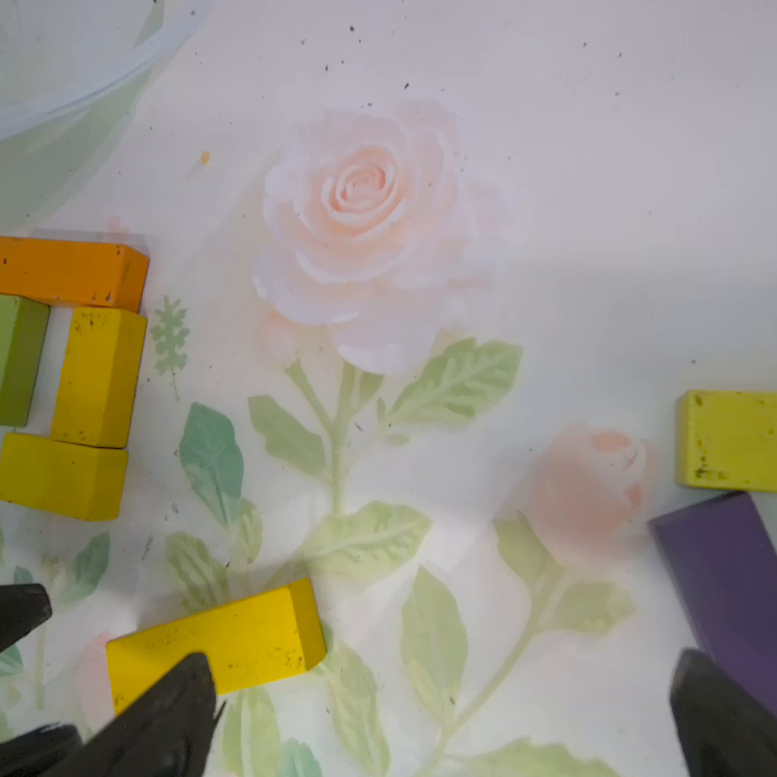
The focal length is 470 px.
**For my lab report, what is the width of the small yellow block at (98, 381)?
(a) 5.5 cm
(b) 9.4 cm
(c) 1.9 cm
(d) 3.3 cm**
(d) 3.3 cm

